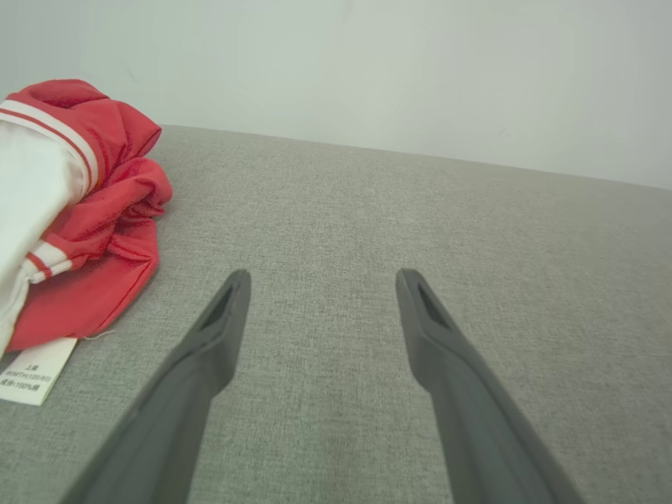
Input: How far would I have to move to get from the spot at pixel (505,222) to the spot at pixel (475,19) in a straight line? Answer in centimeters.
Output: 37.5
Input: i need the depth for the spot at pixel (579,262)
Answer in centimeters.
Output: 26.6
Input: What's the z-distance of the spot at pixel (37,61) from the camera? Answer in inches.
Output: 20.9
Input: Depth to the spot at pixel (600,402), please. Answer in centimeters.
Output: 18.0
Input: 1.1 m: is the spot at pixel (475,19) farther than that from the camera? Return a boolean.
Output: false
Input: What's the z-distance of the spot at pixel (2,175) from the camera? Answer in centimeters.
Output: 18.9
